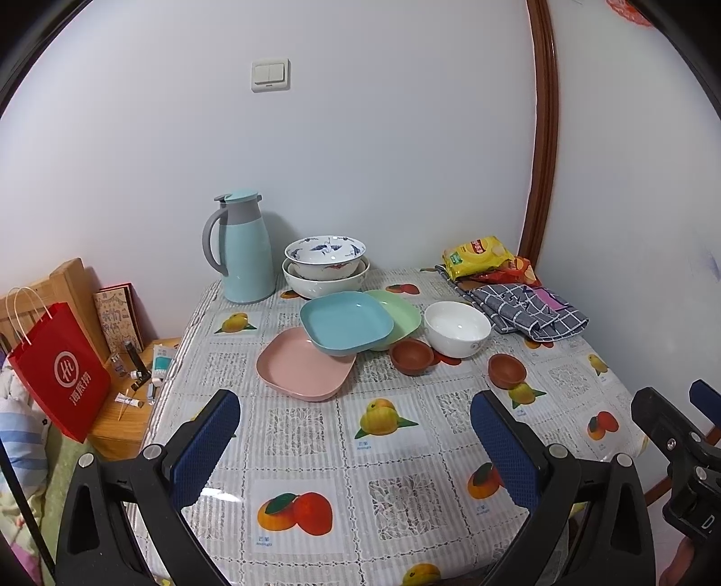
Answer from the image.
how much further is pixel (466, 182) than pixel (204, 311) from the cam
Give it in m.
0.120
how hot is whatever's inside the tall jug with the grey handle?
can't tell from the photo
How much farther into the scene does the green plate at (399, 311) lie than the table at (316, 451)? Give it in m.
0.230
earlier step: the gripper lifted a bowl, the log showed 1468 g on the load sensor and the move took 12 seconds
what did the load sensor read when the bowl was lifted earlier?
1468 g
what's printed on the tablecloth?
it has colorful fruit pictures over a pale background with grey text-like patterns.
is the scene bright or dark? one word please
bright
